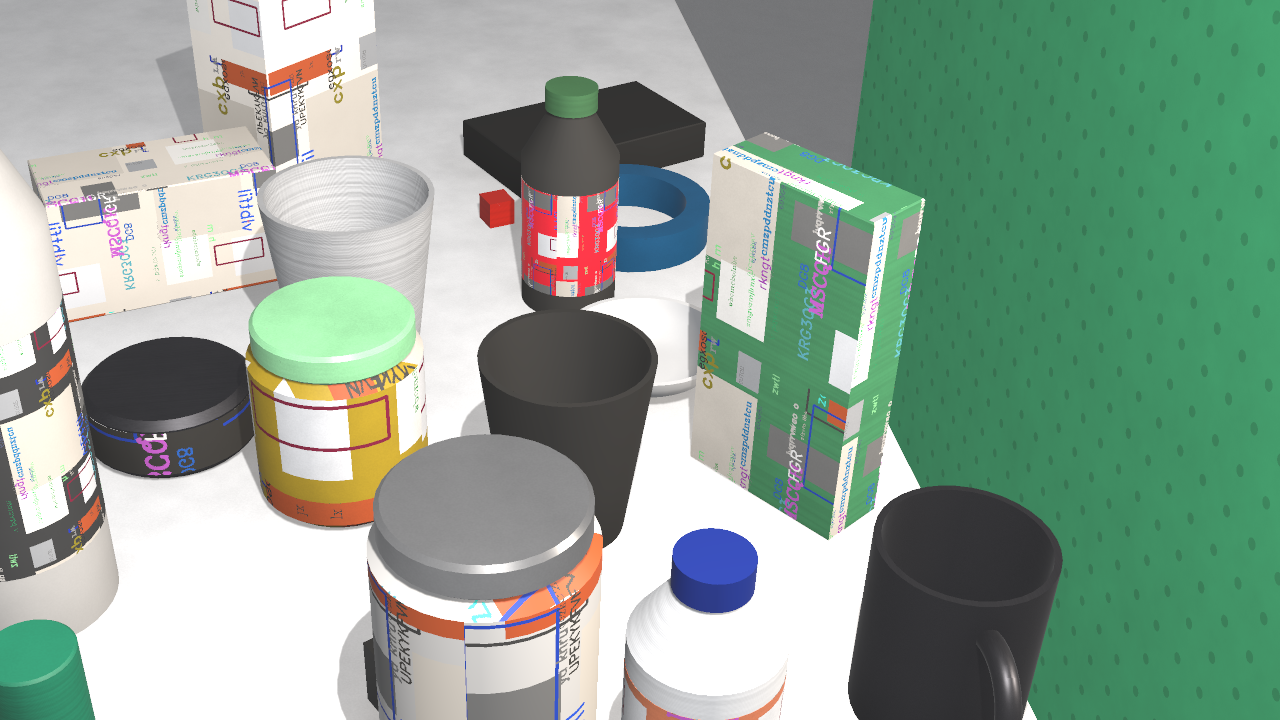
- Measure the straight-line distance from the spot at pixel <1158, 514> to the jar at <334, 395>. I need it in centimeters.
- 74.4 cm
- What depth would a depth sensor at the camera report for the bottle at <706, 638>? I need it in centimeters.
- 50.5 cm
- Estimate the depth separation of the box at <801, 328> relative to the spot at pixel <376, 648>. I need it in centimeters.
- 15.4 cm
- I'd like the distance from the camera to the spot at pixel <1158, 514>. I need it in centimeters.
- 115.1 cm
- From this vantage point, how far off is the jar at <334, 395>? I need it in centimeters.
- 65.6 cm
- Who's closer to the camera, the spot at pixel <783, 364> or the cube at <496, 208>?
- the spot at pixel <783, 364>
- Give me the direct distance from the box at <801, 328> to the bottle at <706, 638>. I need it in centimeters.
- 20.4 cm
